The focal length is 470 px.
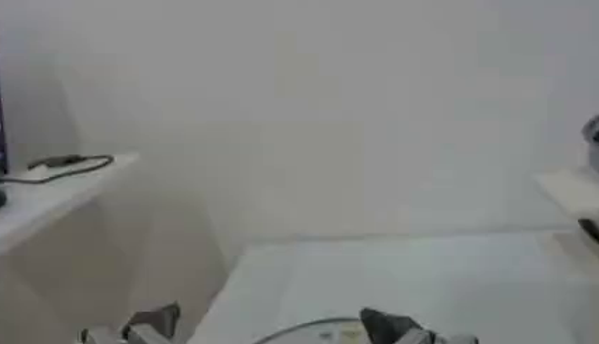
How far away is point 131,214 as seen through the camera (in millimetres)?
881

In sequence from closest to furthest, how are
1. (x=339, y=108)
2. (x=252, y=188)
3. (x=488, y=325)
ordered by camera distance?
(x=488, y=325)
(x=339, y=108)
(x=252, y=188)

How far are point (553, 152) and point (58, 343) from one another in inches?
43.15

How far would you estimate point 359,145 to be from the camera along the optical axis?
0.742 metres

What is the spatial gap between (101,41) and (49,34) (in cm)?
11.0

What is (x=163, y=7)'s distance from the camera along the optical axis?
74.3 cm

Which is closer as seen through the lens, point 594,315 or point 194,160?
point 594,315

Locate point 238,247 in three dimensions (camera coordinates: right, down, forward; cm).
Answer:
(-11.5, 14.2, 85.1)

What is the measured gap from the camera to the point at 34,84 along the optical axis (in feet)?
2.750

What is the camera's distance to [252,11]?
2.343 ft

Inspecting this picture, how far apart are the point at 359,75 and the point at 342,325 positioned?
36.3 centimetres

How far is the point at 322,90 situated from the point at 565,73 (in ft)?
1.049

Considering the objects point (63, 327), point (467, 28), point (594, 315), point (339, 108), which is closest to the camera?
point (594, 315)

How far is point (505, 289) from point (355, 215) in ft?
0.857

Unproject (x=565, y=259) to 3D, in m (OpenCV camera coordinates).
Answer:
(0.215, 0.072, 0.398)

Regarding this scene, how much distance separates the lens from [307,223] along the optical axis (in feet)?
2.635

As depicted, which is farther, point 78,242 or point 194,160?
point 78,242

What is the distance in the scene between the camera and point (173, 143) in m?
0.814

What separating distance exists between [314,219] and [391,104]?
229mm

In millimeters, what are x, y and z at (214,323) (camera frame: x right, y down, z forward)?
(-115, 203, 602)

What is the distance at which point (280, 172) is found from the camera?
2.575ft

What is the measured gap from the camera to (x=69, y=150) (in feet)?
2.842

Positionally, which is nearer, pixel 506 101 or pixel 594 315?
pixel 594 315
